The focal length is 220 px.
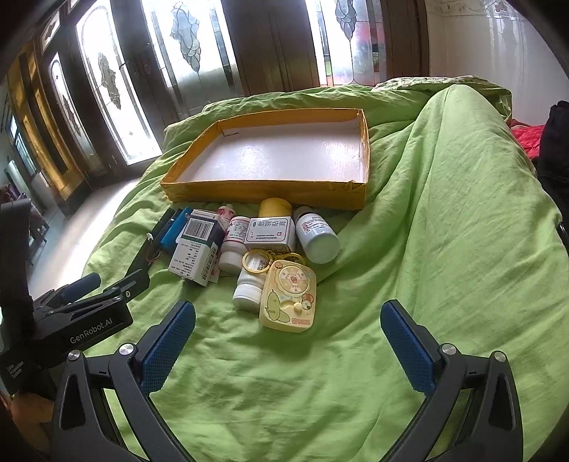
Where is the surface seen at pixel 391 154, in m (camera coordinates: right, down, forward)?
(0.158, -0.130, 0.285)

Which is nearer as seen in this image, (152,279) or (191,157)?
(152,279)

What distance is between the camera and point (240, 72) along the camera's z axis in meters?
0.89

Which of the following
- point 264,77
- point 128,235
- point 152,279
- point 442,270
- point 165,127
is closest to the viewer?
point 442,270

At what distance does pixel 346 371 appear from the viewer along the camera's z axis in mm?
152

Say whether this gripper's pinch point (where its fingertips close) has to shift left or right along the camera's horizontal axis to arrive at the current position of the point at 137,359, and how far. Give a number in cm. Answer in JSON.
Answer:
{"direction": "left", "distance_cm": 5.6}

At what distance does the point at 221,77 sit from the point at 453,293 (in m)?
1.34

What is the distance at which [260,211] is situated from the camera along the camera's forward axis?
250 mm

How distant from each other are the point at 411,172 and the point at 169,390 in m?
0.36

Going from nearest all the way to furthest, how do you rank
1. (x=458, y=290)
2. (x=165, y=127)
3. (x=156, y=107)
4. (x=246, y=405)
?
(x=458, y=290) → (x=246, y=405) → (x=156, y=107) → (x=165, y=127)

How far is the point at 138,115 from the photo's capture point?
44.16 inches

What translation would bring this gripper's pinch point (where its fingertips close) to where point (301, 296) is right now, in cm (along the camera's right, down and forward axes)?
(1.1, 1.1, 5.5)

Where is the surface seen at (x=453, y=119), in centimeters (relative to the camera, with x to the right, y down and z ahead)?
(18.8, -13.6, 16.3)

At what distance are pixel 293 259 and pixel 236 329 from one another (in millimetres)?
88

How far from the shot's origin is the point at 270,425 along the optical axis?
0.418 ft

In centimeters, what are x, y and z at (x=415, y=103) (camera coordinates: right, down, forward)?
(26.3, -28.1, 32.4)

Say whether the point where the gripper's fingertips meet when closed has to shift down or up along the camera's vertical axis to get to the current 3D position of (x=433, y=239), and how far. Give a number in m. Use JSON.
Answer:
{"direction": "up", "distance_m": 0.037}

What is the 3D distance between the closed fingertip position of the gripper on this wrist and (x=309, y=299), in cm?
6.1

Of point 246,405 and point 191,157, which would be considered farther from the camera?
point 191,157

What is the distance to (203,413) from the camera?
0.13m

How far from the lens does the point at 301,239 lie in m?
0.21

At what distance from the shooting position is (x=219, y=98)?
1.04 metres

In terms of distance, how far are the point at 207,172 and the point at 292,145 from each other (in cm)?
16.0

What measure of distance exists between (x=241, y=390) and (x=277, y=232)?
0.488ft

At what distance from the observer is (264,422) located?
0.424ft

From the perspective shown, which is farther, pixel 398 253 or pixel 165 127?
pixel 165 127

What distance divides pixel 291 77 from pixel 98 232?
1.66 metres
